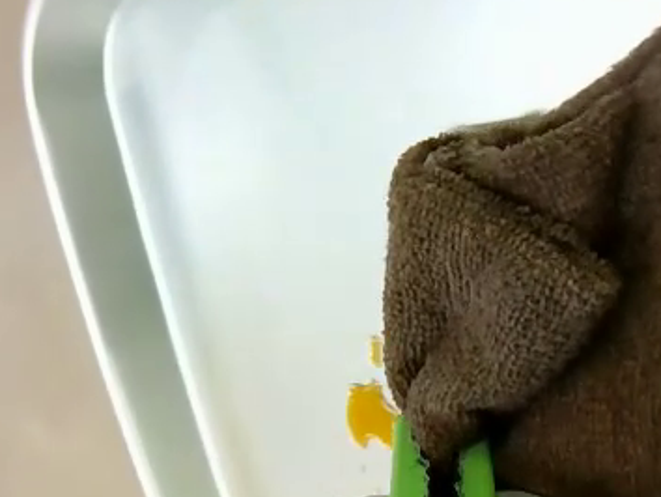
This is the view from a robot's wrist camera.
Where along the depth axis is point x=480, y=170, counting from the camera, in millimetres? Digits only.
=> 116
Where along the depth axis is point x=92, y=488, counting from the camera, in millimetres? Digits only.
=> 375
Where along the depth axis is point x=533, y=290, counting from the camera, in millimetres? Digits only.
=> 108
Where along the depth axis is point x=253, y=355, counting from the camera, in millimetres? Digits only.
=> 225
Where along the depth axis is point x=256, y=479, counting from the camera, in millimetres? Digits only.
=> 249
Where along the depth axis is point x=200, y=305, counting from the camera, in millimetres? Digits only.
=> 235
